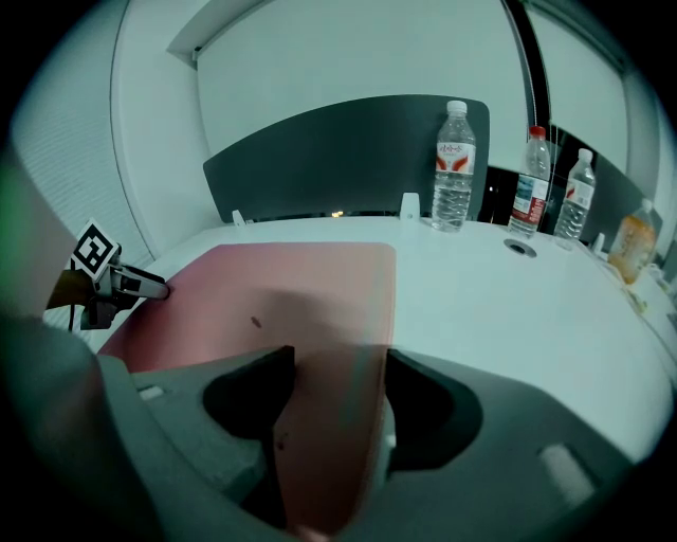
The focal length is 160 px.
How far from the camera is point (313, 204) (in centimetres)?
38.5

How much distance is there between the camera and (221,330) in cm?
14.3

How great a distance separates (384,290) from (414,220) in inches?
9.13

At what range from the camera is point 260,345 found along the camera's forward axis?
0.127 m

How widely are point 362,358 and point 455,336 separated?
0.081 m

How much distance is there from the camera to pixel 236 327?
0.145 metres

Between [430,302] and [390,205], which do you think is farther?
[390,205]

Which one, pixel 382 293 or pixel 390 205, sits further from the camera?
pixel 390 205

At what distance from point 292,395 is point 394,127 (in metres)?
0.410

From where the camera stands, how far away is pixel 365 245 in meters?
0.252

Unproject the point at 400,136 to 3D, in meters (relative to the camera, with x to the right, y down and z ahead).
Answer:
(0.113, -0.250, 0.240)

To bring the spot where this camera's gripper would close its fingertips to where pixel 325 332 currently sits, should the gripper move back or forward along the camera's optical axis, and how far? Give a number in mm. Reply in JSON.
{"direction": "forward", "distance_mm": 26}

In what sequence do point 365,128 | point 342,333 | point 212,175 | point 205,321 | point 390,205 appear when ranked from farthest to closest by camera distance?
point 212,175 → point 390,205 → point 365,128 → point 205,321 → point 342,333

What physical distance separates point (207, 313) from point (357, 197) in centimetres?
34.9

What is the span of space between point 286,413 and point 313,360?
0.141 feet

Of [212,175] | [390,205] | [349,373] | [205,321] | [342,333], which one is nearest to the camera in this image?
[349,373]

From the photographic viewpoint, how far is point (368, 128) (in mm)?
247

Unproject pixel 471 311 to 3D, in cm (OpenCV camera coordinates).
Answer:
(12.6, 4.2, 12.6)

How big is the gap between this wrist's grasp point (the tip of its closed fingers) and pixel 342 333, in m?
0.025

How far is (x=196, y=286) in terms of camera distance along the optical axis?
0.220 metres

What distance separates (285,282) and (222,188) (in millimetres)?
490

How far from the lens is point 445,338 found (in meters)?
0.112

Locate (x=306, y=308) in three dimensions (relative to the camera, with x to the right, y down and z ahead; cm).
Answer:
(-3.5, 4.1, 15.8)

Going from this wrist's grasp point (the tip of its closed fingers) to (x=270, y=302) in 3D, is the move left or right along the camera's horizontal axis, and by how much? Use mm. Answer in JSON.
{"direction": "left", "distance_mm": 73}

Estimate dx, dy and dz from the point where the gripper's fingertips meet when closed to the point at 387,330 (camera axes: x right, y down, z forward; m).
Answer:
(0.047, -0.001, 0.019)

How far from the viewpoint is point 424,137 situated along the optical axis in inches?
8.92

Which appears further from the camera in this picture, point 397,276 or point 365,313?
point 397,276
